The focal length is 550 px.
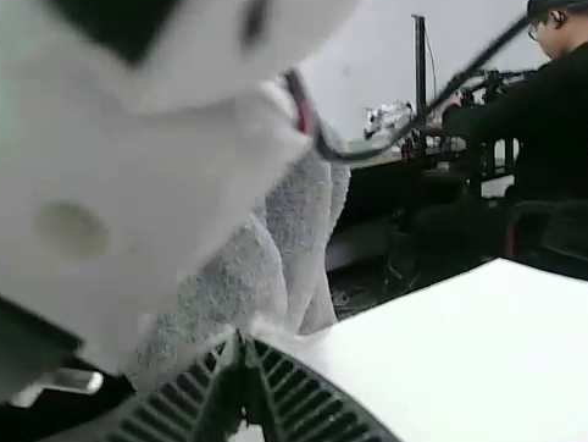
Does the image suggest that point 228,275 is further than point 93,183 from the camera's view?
Yes

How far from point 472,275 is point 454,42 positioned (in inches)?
91.05

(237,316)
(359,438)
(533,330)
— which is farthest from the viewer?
(533,330)

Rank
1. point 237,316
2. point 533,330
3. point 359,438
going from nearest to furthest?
point 359,438
point 237,316
point 533,330

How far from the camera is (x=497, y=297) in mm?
678

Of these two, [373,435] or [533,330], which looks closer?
[373,435]

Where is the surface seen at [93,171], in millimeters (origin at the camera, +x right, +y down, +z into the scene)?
(-39, -10, 106)

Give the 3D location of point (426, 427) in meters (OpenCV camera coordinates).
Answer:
(0.105, 0.164, 0.436)

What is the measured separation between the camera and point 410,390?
0.49 meters

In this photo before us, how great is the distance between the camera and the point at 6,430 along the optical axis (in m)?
0.48

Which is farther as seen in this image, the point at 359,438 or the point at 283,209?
the point at 283,209

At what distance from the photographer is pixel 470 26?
2754 millimetres

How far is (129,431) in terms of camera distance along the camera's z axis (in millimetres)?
95

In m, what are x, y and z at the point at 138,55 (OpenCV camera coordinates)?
(-0.026, -0.027, 0.091)

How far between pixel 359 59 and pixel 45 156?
9.841 ft

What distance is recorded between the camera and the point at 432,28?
281.4cm

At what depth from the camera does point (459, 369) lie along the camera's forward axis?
0.52 m

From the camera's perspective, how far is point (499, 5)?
2687mm

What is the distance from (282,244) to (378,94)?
2.64 meters

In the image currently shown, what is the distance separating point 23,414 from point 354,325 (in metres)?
0.35

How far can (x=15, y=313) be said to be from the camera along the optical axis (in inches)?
4.68

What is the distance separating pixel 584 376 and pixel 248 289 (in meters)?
0.31
